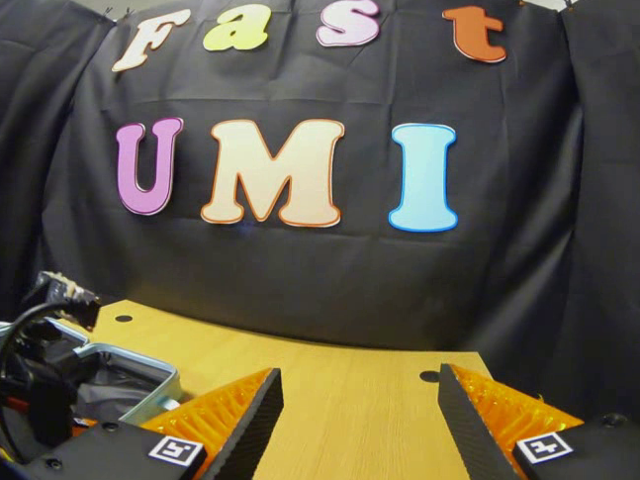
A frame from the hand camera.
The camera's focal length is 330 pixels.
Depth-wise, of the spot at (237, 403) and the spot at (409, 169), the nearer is the spot at (237, 403).
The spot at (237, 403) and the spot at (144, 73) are 1.166 metres apart.
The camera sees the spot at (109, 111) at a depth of 0.843 metres.
